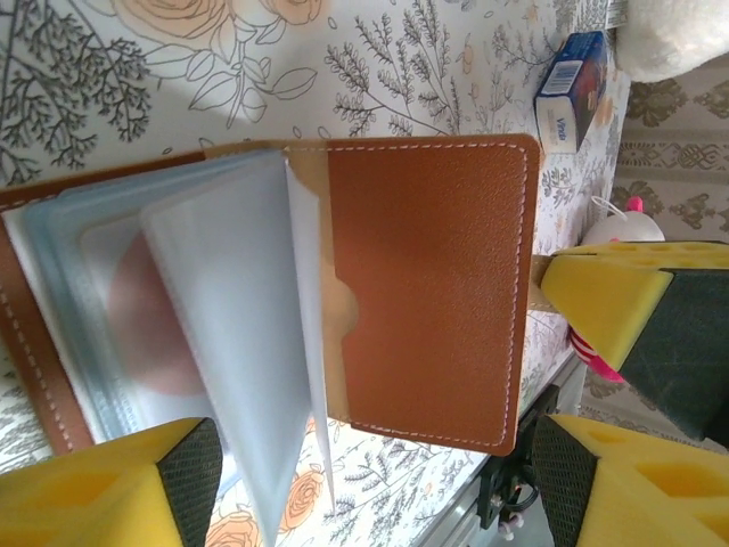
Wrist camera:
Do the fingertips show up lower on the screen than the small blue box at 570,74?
Yes.
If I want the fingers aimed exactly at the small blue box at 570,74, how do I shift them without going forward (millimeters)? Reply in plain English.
I'd say 137 mm right and 63 mm up.
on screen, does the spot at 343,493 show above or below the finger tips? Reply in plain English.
The spot at 343,493 appears below the finger tips in the camera image.
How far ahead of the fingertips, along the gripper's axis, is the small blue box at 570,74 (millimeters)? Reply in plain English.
265 mm from the fingertips.
